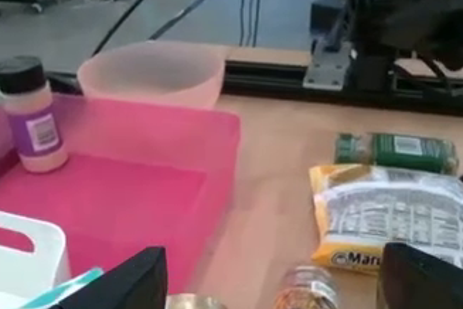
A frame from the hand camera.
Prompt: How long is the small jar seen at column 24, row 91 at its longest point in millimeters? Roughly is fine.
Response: Estimated 116 mm.

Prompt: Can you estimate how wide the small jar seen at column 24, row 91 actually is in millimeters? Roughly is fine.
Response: Best guess: 41 mm.

